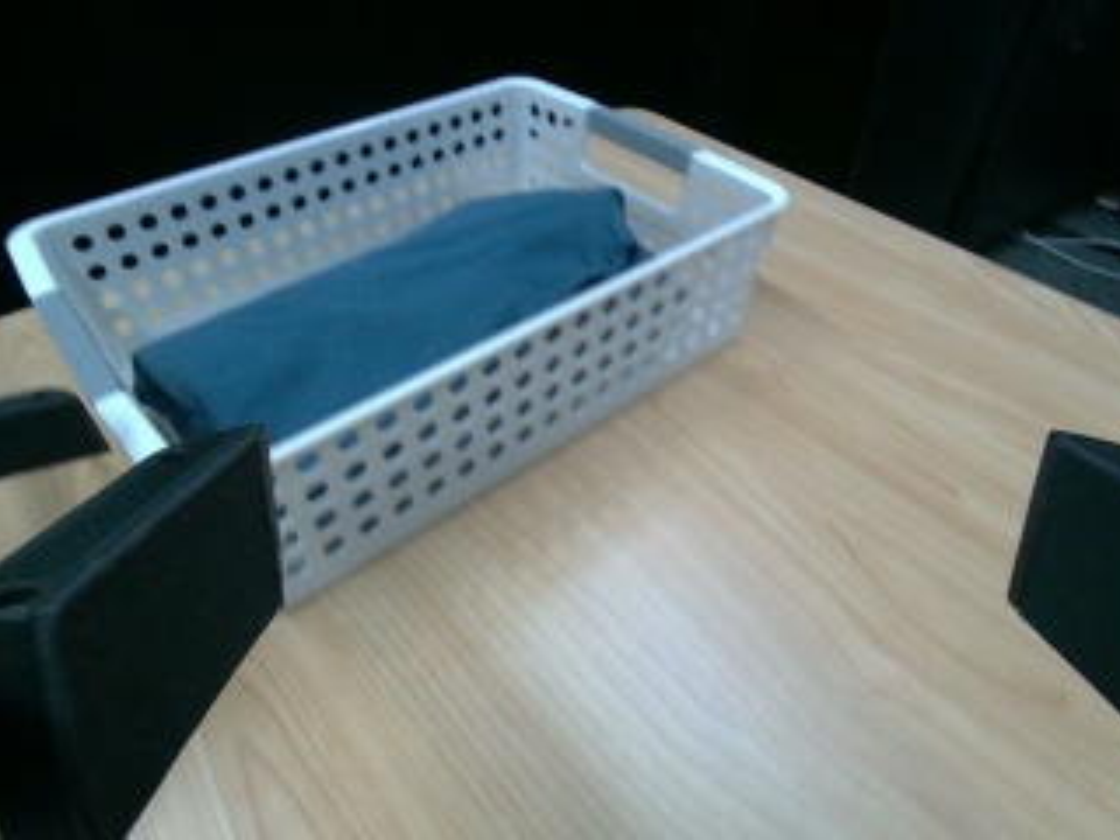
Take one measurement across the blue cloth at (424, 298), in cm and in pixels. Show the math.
Physical size: about 22.2 cm
Edges: (163, 415), (620, 211)
Apparent size = sqrt((620 - 163)^2 + (415 - 211)^2) = 500 px
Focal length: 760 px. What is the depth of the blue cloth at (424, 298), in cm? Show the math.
Distance = focal length * physical size / apparent size = 760 * 22.2 / 500 = 33.7 cm
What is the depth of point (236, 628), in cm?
8.2
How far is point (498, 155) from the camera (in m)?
0.482
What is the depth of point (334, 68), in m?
1.071
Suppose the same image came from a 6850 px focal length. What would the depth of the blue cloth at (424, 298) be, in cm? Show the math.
Distance = focal length * physical size / apparent size = 6850 * 22.2 / 500 = 304.1 cm
